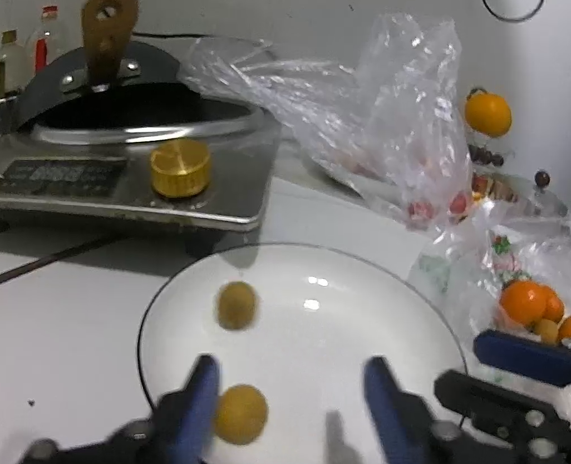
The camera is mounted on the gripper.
Can you tell if the point at <287, 346> is closer to the camera than the point at <451, 443>?
No.
I want to know how far the white plate at <413, 321> is from the camera. I need it in m.
Around 0.203 m.
Give me the depth of the point at <200, 77>. I need it in m.
Around 0.384 m.
At what distance from the camera does the point at <520, 198> appear (m)?
Around 0.427 m.
The point at <123, 282> vs the point at <515, 257>: is the first one nearer the camera?
Yes.
